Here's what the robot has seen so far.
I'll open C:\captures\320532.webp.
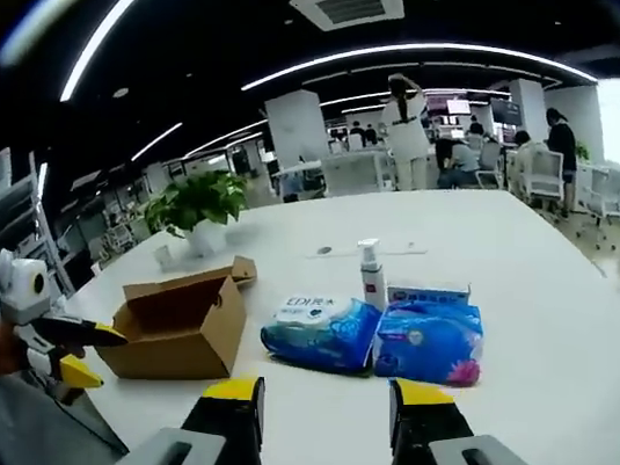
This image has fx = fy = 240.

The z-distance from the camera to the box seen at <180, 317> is 0.432m.
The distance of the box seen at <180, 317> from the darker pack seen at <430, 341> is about 0.455m.
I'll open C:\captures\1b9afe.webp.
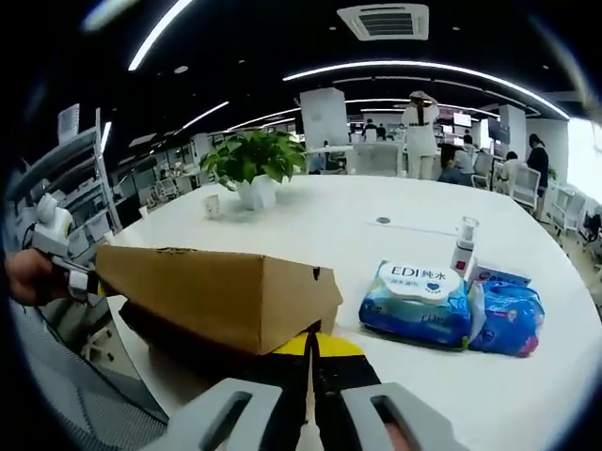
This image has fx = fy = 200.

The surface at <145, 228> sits 0.813m from the camera.
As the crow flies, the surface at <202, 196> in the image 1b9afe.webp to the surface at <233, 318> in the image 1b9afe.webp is 1.359m.
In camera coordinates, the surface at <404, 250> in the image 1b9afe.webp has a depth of 0.386m.
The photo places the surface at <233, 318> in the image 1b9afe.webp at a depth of 0.077m.
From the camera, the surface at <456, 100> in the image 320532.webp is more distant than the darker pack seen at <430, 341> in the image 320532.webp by 2.319m.
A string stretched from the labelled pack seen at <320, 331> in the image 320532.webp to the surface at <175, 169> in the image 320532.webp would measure 6.278m.
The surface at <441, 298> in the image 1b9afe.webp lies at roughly 0.179m from the camera.
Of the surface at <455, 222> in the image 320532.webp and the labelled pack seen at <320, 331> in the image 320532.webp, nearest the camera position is the labelled pack seen at <320, 331> in the image 320532.webp.
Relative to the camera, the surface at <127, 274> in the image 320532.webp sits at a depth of 0.937m.
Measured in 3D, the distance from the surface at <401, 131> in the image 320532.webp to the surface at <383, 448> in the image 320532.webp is 2.797m.
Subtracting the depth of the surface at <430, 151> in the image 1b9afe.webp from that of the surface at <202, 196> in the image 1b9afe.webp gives -0.926m.
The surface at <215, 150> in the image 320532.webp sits 5.405m from the camera.
